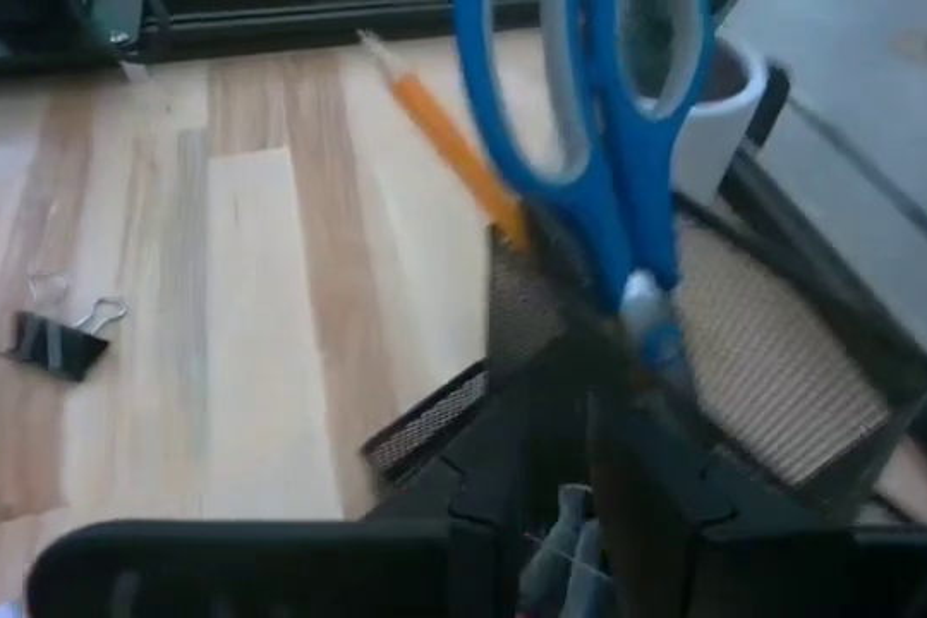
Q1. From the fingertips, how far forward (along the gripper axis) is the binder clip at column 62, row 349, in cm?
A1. 9.9cm

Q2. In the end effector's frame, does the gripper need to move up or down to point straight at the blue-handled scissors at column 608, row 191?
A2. up

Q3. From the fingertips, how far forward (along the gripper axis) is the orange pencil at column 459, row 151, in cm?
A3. 4.4cm

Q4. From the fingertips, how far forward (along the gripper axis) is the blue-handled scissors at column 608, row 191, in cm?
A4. 4.6cm

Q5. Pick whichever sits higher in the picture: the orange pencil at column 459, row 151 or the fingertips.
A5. the orange pencil at column 459, row 151

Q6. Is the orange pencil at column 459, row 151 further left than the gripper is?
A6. yes

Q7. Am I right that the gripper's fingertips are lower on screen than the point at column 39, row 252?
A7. yes

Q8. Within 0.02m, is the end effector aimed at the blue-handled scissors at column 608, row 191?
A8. no

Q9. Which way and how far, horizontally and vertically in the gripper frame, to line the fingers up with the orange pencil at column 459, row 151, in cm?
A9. left by 2.2cm and up by 4.5cm

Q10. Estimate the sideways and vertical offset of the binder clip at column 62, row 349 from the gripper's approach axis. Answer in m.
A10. left by 0.182m and down by 0.033m

